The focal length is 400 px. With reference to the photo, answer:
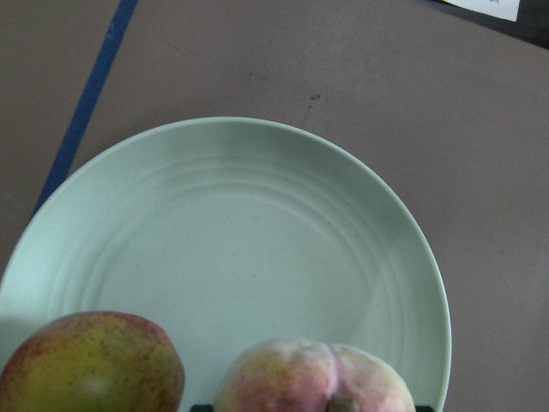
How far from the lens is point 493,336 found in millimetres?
237

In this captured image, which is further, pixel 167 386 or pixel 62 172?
pixel 62 172

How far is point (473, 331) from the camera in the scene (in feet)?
0.78

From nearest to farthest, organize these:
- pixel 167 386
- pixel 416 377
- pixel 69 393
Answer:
1. pixel 69 393
2. pixel 167 386
3. pixel 416 377

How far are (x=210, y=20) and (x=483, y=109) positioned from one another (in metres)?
0.18

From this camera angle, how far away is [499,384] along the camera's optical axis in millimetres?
235

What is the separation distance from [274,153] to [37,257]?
5.32 inches

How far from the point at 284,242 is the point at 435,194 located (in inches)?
3.84

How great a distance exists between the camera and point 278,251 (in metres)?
0.23

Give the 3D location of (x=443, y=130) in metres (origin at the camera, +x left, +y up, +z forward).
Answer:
(-0.105, 0.046, 0.247)

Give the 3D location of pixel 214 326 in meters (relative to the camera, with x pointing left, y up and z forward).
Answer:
(0.034, -0.069, 0.223)

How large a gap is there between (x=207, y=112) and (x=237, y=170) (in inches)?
1.68

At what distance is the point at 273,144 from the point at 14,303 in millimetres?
155

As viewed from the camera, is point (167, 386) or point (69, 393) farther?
point (167, 386)

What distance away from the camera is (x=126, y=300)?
0.726 ft

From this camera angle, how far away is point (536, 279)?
0.794 feet

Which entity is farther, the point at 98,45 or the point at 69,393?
the point at 98,45

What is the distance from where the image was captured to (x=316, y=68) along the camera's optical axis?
245 mm

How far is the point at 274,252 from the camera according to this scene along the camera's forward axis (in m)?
0.23

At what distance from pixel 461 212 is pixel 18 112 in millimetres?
272

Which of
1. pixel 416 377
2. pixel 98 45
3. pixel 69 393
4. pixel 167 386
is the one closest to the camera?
pixel 69 393

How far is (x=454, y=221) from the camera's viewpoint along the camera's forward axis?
24.2 cm

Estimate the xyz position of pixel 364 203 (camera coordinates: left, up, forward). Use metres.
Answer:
(-0.050, 0.000, 0.224)
